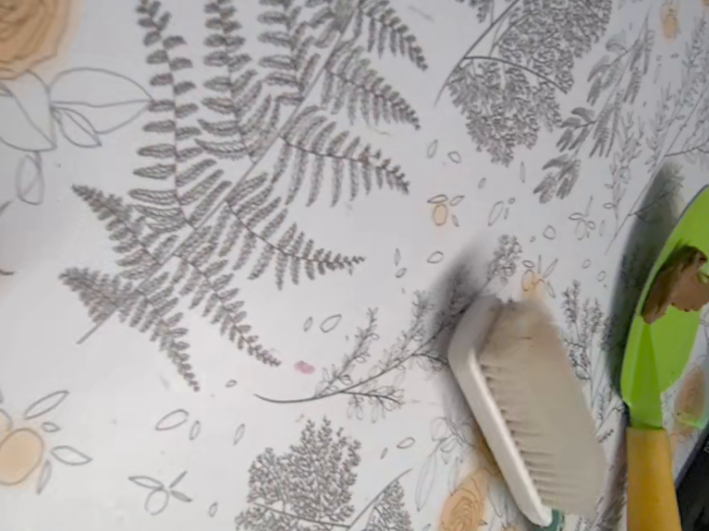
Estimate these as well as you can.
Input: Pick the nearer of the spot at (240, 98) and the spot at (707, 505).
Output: The spot at (240, 98).
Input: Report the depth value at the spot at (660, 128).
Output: 13.3 in.
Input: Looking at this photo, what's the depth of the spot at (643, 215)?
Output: 13.3 in.
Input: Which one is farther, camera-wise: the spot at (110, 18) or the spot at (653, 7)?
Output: The spot at (653, 7).
